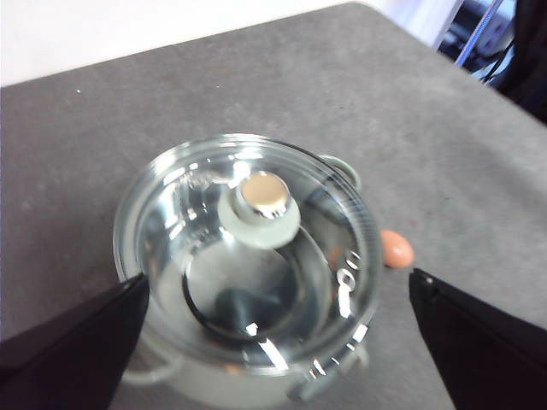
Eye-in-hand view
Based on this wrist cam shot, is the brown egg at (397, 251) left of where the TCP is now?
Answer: no
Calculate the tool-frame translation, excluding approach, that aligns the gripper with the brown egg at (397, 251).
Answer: right: 15.4 centimetres, down: 16.2 centimetres
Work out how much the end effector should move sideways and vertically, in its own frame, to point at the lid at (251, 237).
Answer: left: 2.3 centimetres, down: 6.3 centimetres
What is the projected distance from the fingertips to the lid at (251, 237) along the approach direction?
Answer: 17.2 centimetres
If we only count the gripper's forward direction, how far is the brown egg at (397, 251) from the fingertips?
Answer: 33.9 centimetres
